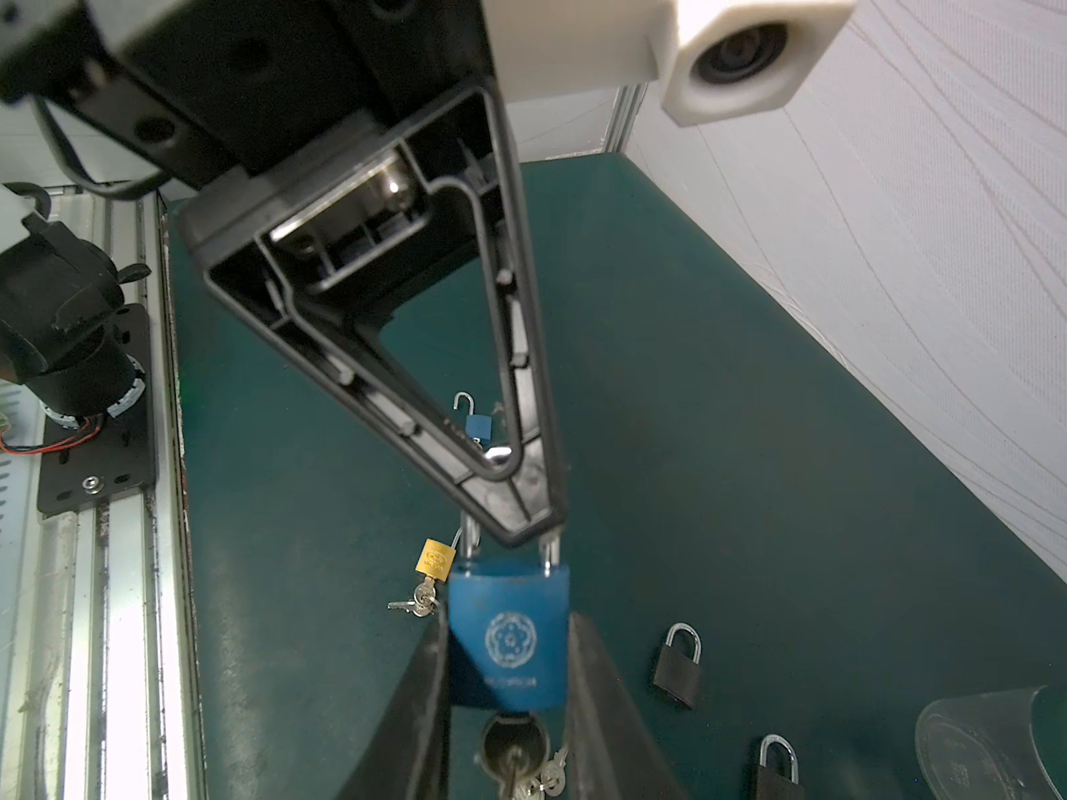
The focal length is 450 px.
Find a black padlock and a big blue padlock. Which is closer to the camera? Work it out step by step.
Black padlock: pixel (675, 679), depth ≈ 32.4 cm
Big blue padlock: pixel (506, 604), depth ≈ 8.6 cm
Compare the depths: 8.6 < 32.4
Closer: big blue padlock
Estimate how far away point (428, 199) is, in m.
0.08
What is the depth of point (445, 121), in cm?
7.8
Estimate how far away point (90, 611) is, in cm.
30.2
